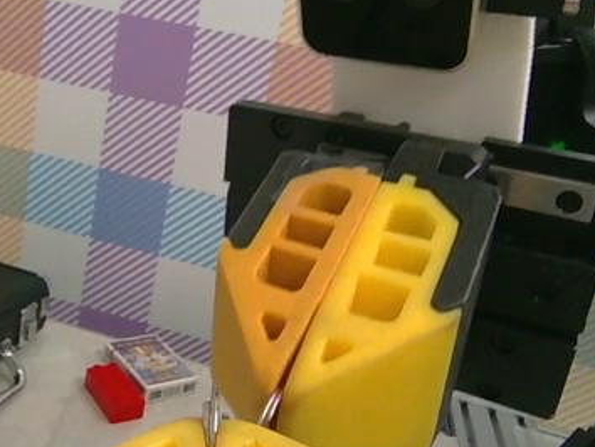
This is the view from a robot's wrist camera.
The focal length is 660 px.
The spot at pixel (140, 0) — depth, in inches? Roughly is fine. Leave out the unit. 27
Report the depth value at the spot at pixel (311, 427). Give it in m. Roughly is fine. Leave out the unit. 0.12
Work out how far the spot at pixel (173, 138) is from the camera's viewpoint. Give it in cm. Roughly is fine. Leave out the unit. 73
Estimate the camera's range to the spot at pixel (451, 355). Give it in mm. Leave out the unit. 129
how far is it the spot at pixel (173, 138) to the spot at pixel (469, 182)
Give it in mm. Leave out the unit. 604
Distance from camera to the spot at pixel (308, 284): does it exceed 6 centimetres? yes
